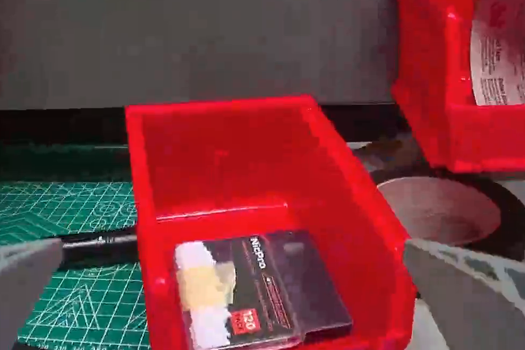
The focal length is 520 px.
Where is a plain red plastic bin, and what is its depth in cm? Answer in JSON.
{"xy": [219, 169], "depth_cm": 29.9}
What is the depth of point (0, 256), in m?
0.088
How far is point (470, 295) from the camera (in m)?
0.086
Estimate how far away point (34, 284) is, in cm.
9.6
